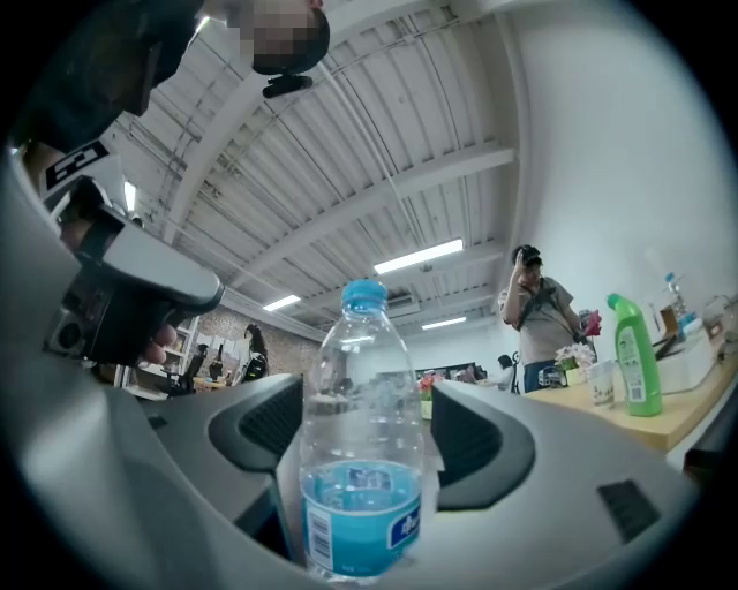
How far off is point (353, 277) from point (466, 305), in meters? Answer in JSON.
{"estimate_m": 3.56}
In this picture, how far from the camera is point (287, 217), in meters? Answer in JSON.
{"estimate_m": 2.36}
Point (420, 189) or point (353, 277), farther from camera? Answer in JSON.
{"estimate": "point (353, 277)"}
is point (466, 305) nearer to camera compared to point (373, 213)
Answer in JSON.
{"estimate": false}
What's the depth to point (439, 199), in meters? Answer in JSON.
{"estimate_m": 2.15}
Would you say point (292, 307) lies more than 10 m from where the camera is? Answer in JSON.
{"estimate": false}
